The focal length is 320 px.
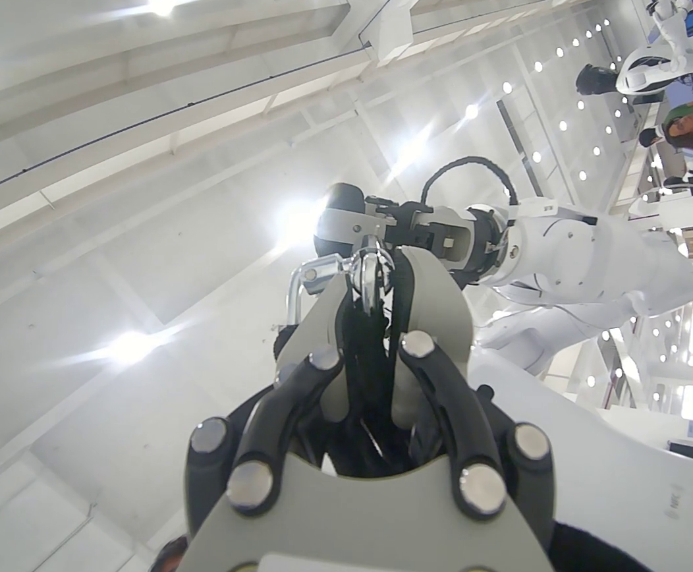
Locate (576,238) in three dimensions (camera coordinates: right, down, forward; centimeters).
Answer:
(20.5, -4.2, 26.1)

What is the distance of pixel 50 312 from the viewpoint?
2547 millimetres

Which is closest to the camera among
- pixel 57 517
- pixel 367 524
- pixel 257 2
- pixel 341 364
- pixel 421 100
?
pixel 367 524

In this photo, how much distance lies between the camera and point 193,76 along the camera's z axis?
9.927ft

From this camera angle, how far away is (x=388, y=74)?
4321 millimetres

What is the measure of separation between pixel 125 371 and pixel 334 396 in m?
3.48

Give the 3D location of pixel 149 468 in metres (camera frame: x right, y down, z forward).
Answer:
(-1.848, 1.722, 2.923)

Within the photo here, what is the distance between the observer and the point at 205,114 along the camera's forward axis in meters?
2.86

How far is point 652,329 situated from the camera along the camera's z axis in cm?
491.9

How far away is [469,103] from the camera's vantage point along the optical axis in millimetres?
4933

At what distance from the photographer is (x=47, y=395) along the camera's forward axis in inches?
99.88

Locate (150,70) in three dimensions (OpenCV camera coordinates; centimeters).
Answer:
(-183.7, -201.4, 274.1)

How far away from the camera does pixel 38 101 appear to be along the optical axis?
7.489 ft

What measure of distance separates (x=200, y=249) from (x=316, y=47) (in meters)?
2.96

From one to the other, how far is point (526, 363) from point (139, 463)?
140.47 inches

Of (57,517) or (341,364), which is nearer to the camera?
(341,364)

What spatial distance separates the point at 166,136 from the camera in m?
2.63

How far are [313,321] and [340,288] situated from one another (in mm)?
17

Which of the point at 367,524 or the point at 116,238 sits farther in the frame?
the point at 116,238

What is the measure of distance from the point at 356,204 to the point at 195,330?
131.63 inches

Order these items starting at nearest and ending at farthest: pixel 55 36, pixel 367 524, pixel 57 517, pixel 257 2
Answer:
1. pixel 367 524
2. pixel 55 36
3. pixel 57 517
4. pixel 257 2

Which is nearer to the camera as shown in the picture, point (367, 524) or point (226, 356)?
point (367, 524)

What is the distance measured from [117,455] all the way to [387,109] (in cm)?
513.1
